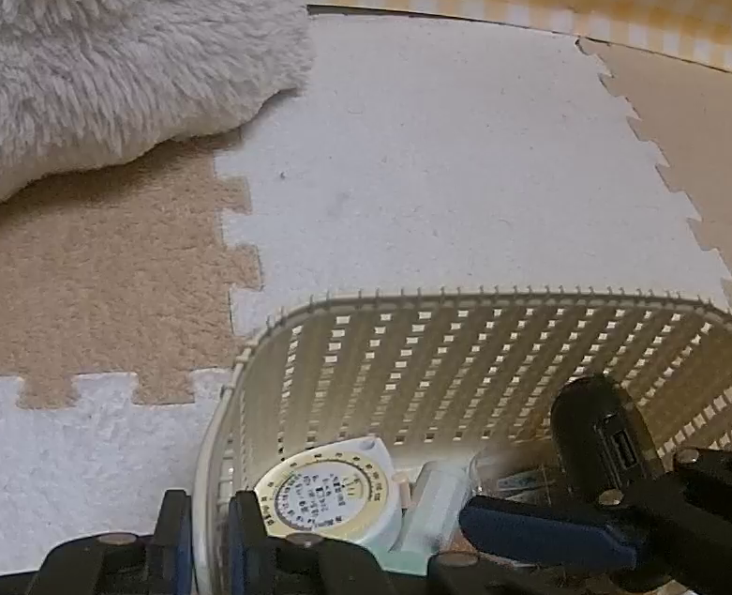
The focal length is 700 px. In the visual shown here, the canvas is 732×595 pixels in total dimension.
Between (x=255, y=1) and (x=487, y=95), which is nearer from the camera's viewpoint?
(x=255, y=1)

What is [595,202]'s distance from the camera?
0.40 m

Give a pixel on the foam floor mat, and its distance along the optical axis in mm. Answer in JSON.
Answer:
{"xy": [402, 149], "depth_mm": 385}

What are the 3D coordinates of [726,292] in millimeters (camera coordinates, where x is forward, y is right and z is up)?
(378, 218, 6)

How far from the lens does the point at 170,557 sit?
0.10 metres

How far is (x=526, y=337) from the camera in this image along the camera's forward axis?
0.22m

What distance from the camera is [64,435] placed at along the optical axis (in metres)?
0.24

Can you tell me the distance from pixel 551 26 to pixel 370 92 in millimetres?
193

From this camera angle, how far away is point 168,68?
0.28m

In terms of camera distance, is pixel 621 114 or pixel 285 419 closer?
pixel 285 419

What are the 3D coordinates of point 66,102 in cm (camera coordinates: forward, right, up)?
(25.9, -11.9, 8.2)

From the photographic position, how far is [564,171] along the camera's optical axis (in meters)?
0.41

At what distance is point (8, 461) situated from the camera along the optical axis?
0.763ft

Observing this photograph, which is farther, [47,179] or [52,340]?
[47,179]

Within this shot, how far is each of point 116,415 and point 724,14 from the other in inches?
22.44

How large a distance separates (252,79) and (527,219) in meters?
0.16

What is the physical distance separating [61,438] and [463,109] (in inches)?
11.92

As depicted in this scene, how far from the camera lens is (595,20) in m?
0.51
